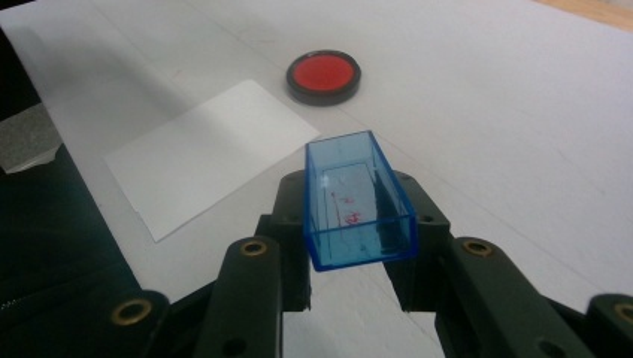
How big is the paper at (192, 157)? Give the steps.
Physical size: about 14.6 cm
Endpoints: (128, 201), (277, 101)
Size in the image = sqrt((277 - 128)^2 + (201 - 101)^2) = 179 px
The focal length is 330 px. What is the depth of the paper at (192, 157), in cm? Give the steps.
Distance from the camera = focal length * physical size / size in the image = 330 * 14.6 / 179 = 26.9 cm
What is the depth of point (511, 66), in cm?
31.1
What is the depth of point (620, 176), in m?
0.229
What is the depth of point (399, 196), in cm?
8.1
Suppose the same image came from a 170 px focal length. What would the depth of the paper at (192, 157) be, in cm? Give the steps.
Distance from the camera = focal length * physical size / size in the image = 170 * 14.6 / 179 = 13.9 cm
